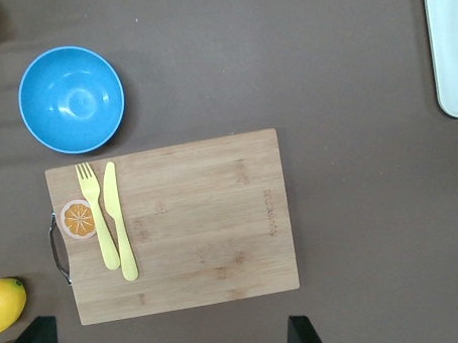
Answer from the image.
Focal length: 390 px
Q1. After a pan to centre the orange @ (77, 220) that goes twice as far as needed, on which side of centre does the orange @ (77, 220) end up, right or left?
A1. right

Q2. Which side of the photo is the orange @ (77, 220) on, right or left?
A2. left

